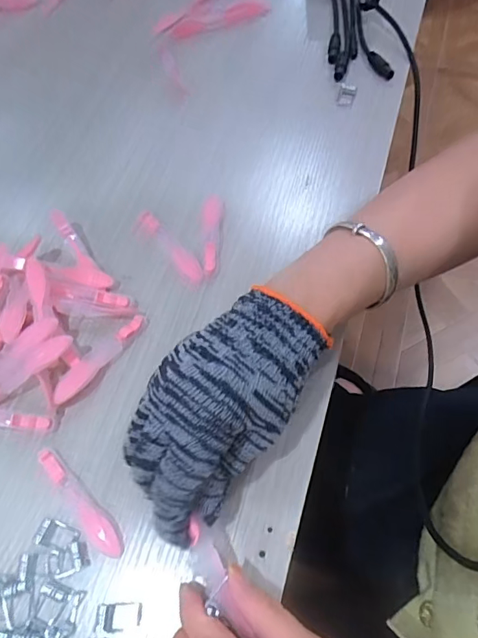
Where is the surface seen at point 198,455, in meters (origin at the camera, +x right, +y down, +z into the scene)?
(-0.019, 0.065, 0.222)

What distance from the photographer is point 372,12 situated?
452 millimetres

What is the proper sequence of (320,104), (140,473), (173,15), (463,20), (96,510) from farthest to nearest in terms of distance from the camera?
(463,20), (173,15), (320,104), (96,510), (140,473)

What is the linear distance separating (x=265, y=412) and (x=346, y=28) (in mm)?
416

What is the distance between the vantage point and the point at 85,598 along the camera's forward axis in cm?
25.1

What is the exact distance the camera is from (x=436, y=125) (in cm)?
154.9

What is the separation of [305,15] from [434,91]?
1239 mm

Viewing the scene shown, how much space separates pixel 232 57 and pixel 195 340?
32.6cm

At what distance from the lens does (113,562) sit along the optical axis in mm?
260

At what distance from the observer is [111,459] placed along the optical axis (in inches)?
11.39

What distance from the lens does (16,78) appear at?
0.541 m

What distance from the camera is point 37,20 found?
516mm

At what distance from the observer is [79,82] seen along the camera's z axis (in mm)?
525

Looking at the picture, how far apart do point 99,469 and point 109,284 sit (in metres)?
0.131

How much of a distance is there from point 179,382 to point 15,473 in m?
0.138

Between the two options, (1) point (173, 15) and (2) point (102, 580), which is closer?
(2) point (102, 580)

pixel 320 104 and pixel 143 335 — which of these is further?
pixel 320 104

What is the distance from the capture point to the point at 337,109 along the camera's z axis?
0.424m

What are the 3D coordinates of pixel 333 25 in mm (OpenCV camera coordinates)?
(92, -283, 469)

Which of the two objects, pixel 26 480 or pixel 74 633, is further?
pixel 26 480

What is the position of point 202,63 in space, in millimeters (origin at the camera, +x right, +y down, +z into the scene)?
(-34, -241, 460)

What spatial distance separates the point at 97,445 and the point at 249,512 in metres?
0.103

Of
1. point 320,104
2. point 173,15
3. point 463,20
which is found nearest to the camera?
point 320,104
